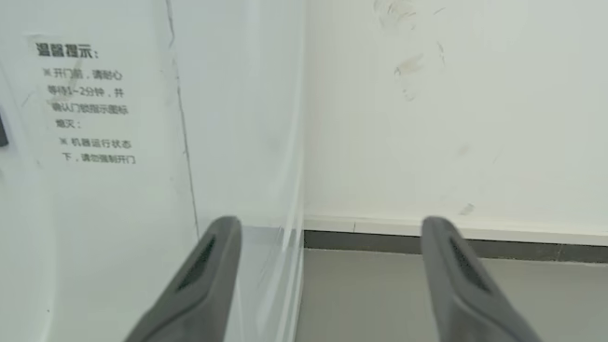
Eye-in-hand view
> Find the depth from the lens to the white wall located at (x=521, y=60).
74 centimeters
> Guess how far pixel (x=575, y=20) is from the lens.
70 centimeters
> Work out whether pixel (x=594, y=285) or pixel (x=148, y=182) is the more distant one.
pixel (x=594, y=285)
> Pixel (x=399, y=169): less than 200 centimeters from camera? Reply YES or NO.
YES
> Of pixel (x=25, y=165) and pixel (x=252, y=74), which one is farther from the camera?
pixel (x=252, y=74)
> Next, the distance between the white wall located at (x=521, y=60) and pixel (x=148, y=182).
71 centimeters
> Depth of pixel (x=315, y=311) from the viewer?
78 centimeters
